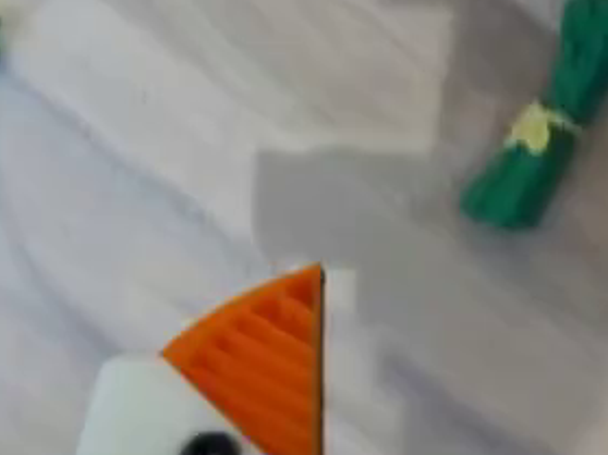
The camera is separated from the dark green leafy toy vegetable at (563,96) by 29.1 cm.
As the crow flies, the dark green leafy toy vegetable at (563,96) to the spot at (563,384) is 12.4 cm.
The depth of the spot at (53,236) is 35.3 cm.
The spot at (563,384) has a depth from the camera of 33.6 cm.
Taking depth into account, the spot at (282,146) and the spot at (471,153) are 7.7 cm apart.
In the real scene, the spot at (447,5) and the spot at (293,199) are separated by 9.8 cm, point to point.
